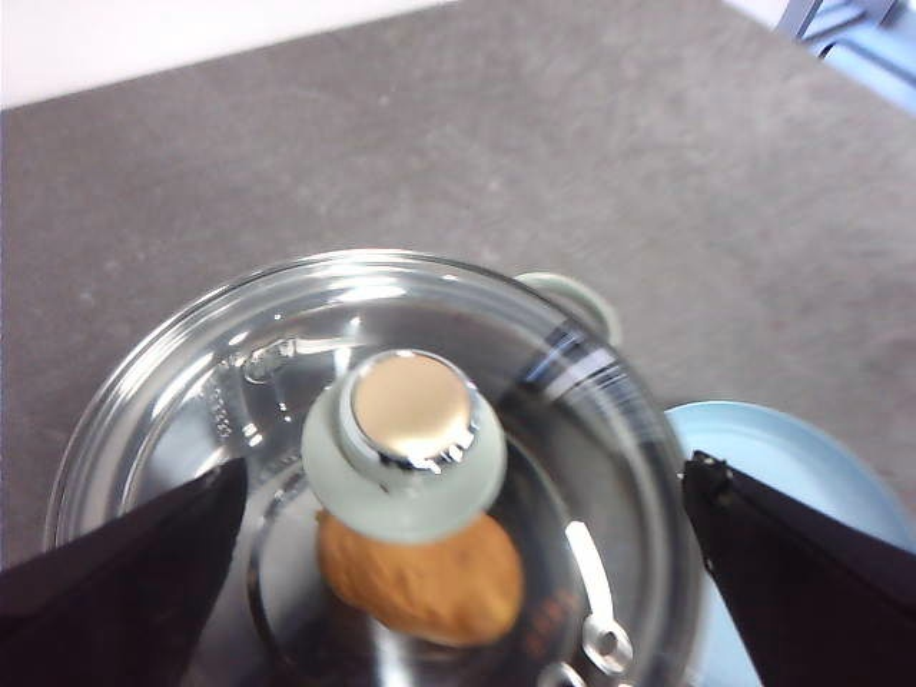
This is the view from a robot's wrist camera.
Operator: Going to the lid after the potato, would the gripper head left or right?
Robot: left
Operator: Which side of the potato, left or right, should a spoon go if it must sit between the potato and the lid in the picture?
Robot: left
